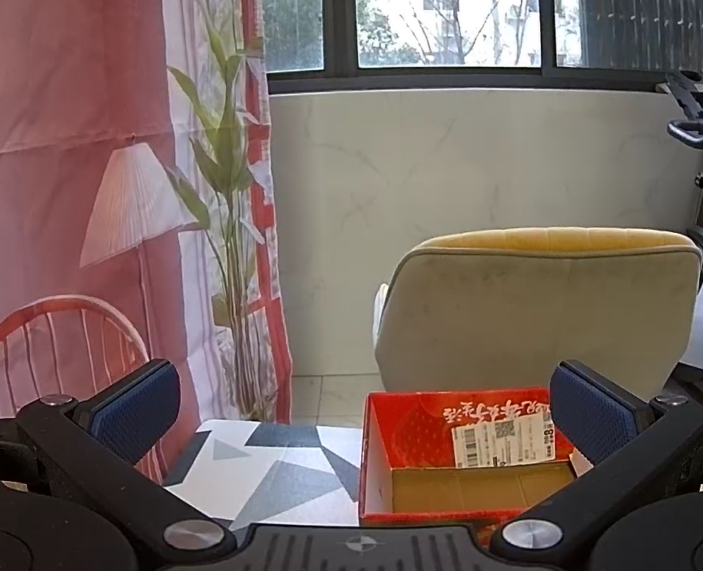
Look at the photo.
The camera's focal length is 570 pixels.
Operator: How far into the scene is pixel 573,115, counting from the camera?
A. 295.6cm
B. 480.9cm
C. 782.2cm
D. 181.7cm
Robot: D
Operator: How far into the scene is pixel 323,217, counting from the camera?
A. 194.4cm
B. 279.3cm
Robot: A
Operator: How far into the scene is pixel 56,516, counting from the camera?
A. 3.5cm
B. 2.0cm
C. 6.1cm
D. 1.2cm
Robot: C
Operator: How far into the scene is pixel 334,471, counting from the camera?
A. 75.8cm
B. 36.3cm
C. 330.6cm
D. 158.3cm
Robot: A
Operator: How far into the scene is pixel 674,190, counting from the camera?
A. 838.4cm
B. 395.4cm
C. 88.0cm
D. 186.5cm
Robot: D
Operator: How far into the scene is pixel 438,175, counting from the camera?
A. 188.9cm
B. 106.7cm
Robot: A
